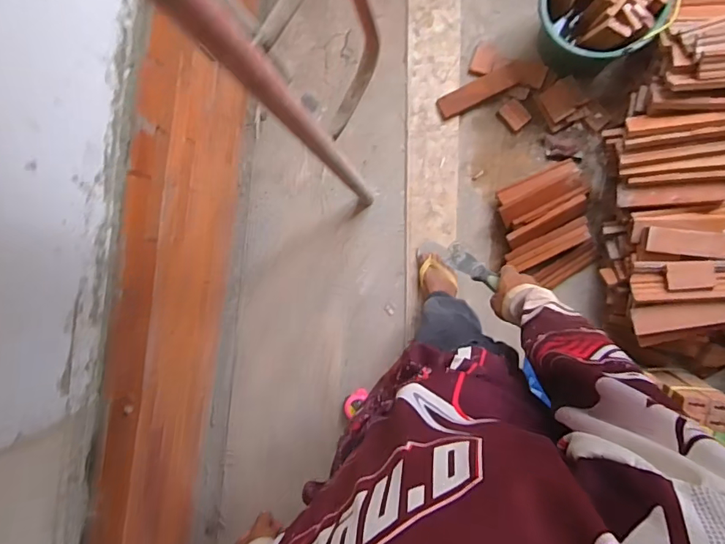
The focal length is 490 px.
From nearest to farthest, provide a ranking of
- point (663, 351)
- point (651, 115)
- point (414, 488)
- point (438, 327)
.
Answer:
point (414, 488) → point (438, 327) → point (651, 115) → point (663, 351)

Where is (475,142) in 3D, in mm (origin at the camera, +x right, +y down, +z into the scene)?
(330, -379, 1429)

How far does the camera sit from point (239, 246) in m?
1.52

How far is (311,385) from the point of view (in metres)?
1.51

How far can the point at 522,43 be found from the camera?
4.467ft

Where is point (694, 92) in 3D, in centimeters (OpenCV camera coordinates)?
(77.0, -41.7, 113.6)

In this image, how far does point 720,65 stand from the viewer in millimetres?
1098

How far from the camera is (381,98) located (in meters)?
1.51

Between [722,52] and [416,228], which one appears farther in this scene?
[416,228]

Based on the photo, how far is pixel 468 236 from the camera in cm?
144.8

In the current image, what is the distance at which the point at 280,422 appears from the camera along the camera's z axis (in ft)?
4.96

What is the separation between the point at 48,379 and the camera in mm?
846

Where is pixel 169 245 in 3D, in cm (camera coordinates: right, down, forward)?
(-45.6, -6.2, 115.8)

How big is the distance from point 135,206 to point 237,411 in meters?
0.77

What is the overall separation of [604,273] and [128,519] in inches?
52.70

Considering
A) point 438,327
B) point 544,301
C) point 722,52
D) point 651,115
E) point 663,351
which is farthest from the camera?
point 663,351

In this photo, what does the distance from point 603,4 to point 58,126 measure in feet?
4.01

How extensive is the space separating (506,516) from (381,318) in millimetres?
1250

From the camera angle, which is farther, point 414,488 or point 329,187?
point 329,187

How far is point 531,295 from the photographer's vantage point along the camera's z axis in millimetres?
660

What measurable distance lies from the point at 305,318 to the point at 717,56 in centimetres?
123.9

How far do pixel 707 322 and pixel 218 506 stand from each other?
145.8 cm

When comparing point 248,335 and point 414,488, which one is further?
point 248,335
